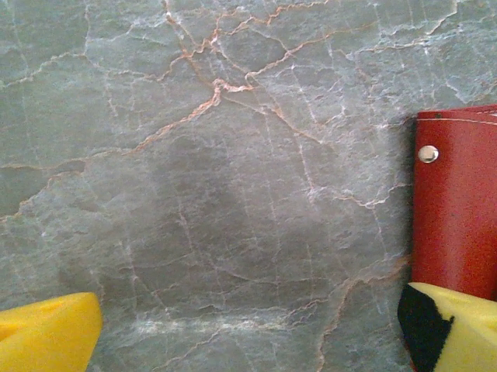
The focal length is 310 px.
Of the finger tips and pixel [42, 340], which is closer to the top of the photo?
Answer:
The finger tips are closer to the top edge than pixel [42, 340].
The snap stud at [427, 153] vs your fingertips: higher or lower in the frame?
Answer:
The snap stud at [427, 153] is higher in the frame.
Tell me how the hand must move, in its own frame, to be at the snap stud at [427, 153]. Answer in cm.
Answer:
Move the gripper 6.7 cm to the right, 3.4 cm up and 4.0 cm forward.
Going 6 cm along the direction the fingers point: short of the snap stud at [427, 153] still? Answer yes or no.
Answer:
No.
